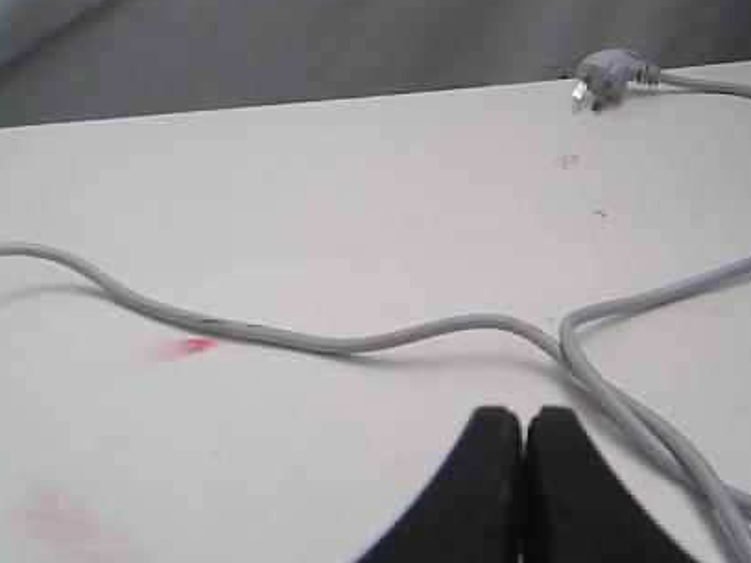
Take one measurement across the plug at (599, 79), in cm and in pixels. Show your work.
True span ≈ 5.6 cm
Opposite edges: (572, 92), (645, 59)
Span in pixels = √((645 - 572)² + (92 - 59)²) = 80 px
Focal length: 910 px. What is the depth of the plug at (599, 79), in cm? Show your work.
Distance = focal length × true span / span in pixels = 910 × 5.6 / 80 = 63.7 cm
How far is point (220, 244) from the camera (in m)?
0.511
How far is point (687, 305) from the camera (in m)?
0.433
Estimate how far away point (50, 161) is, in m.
0.618
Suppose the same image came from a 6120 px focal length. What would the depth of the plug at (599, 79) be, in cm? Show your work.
Distance = focal length × true span / span in pixels = 6120 × 5.6 / 80 = 428.4 cm
